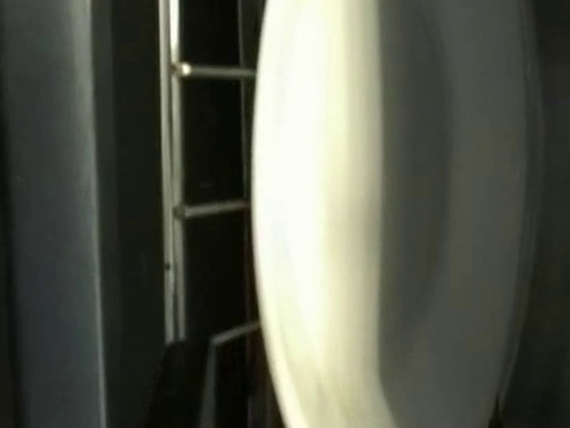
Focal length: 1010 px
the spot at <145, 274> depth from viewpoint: 24.0cm
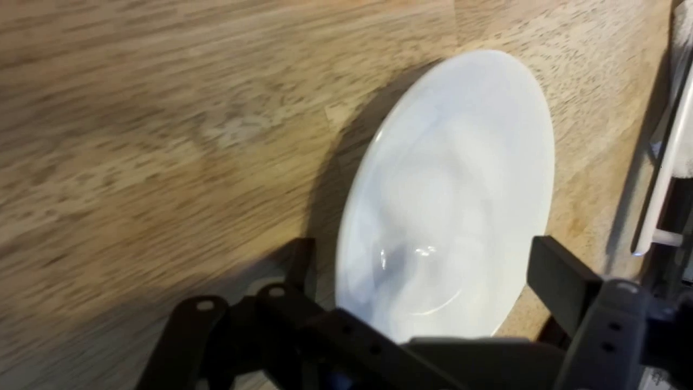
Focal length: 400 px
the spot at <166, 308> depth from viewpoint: 12.8cm
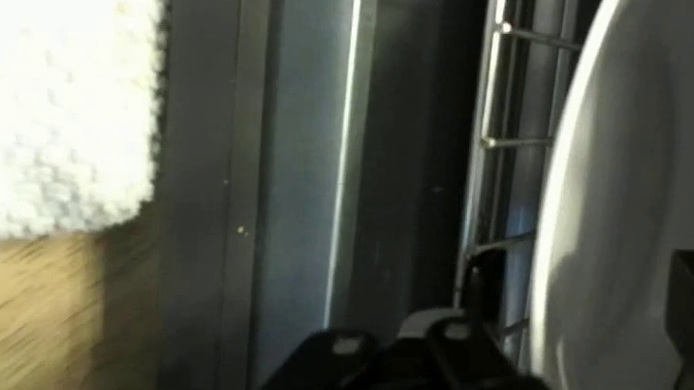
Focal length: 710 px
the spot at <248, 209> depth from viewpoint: 18.3cm
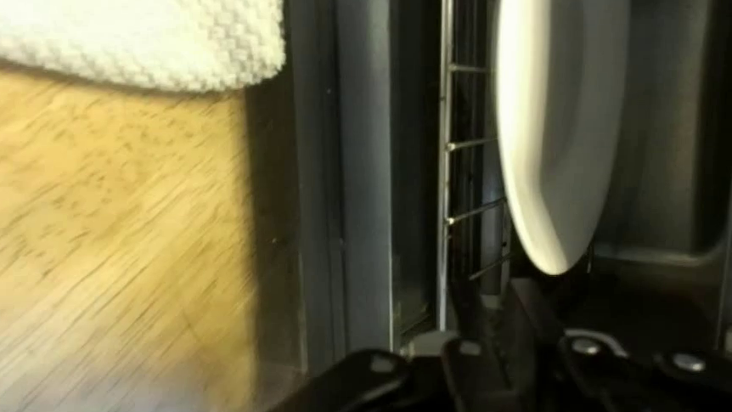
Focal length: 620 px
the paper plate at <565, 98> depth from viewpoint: 27.5cm
